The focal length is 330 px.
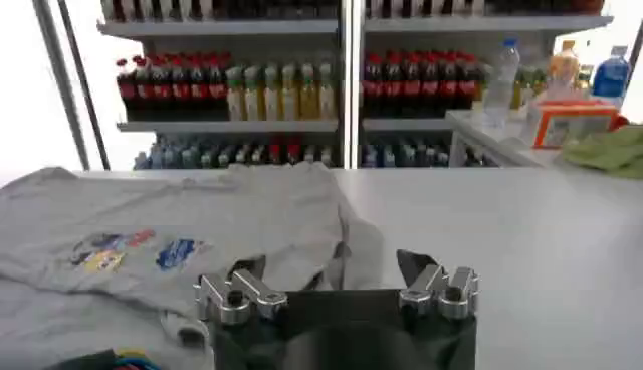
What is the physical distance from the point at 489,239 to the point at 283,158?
108.7cm

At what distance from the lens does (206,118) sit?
1.322m

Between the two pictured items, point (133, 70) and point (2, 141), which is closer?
point (133, 70)

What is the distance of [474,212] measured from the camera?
0.449 metres

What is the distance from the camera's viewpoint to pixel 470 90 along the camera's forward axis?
4.157ft

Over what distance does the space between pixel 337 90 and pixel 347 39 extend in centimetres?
23.5

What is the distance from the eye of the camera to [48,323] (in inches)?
10.59

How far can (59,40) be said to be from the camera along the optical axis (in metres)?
1.797

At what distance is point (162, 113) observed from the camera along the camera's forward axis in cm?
134.3

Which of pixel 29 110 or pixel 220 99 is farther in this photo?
pixel 29 110

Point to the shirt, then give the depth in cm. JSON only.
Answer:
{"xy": [202, 215], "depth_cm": 44.3}

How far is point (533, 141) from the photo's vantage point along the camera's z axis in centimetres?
73.2

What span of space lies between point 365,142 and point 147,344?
1.348m

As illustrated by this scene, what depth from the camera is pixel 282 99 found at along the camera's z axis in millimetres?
1295

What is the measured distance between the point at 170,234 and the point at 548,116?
29.72 inches

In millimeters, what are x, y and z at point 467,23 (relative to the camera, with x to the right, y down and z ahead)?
(511, -601, 1183)

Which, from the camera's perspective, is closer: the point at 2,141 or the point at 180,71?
the point at 180,71

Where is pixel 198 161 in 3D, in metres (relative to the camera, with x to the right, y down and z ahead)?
(-0.539, -0.128, 1.412)
